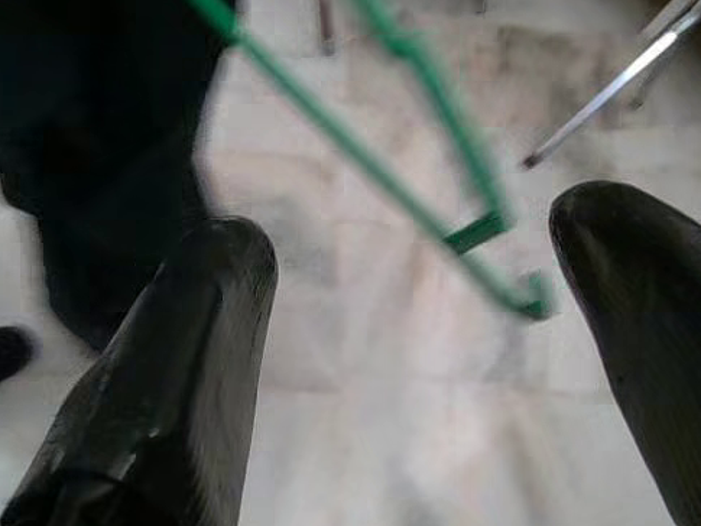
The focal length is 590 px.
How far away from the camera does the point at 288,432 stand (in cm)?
80.2

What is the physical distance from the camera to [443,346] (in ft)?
3.016

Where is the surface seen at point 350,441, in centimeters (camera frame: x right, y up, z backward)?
(0.1, -25.2, -81.7)

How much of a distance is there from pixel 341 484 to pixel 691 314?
2.573 feet

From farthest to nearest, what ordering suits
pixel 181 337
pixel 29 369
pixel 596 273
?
1. pixel 29 369
2. pixel 596 273
3. pixel 181 337

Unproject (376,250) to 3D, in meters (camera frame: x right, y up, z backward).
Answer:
(0.044, 0.020, -0.970)

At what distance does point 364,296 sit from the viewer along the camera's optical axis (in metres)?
0.925

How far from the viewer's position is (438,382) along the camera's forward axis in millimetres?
889

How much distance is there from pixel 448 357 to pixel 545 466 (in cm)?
21.9

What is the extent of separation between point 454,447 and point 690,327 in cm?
83.7

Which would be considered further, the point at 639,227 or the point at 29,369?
the point at 29,369

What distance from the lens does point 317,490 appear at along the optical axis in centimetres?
77.7

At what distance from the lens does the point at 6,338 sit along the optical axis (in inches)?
29.18

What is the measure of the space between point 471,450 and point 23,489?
856mm

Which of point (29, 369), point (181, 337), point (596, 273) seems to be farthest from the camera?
point (29, 369)

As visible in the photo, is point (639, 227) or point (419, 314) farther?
point (419, 314)

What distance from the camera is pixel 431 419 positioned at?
0.861 m

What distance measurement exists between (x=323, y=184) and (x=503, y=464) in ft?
1.755

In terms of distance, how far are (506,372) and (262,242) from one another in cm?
89.0

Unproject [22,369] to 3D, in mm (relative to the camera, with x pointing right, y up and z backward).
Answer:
(-422, -137, -757)

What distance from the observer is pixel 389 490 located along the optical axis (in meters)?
0.801

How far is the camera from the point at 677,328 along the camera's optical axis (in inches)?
2.63

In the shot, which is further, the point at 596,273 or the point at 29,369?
the point at 29,369
